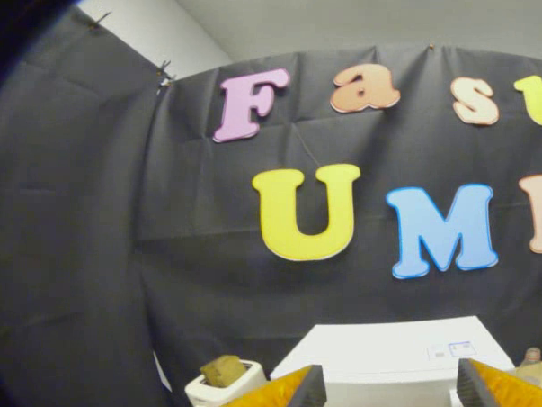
distance camera the point at (197, 375)
[cm] Say it as you would aloud. Answer: ninety-one centimetres
Could you estimate how far the point at (440, 80) is from the camera? [cm] Say it as you would aloud. Answer: ninety-five centimetres
Looking at this photo, is the point at (428, 362) farther from the camera than the point at (258, 257)? Write 1 for yes and 0 for no. Answer: 0
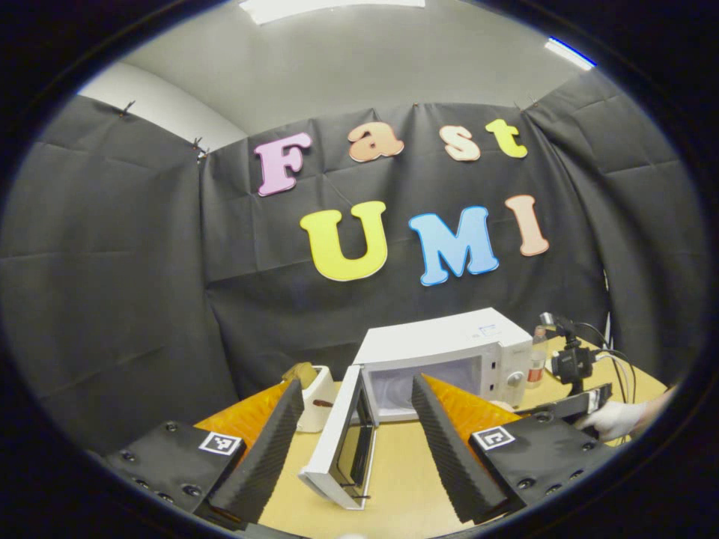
distance camera the point at (335, 239)
[cm] Say it as you would aloud. Answer: ninety-eight centimetres
Could you estimate how far the point at (444, 159) is from the camera? [cm] Say it as you would aloud. Answer: one hundred centimetres
